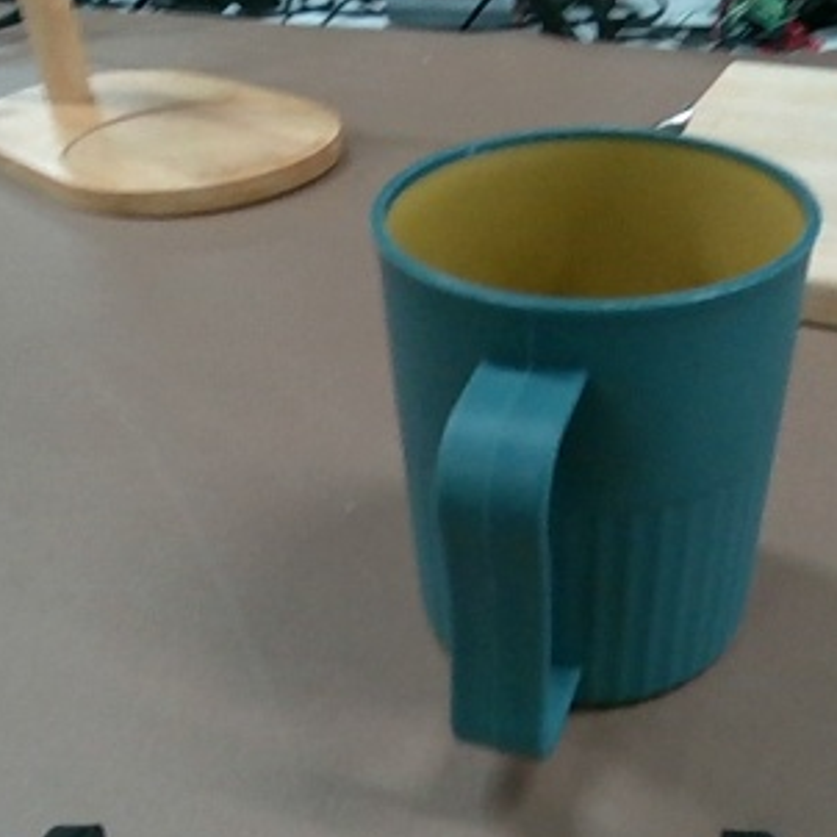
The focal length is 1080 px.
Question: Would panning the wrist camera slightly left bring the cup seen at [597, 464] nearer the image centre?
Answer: no

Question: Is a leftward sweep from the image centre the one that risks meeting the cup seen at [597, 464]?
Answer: no

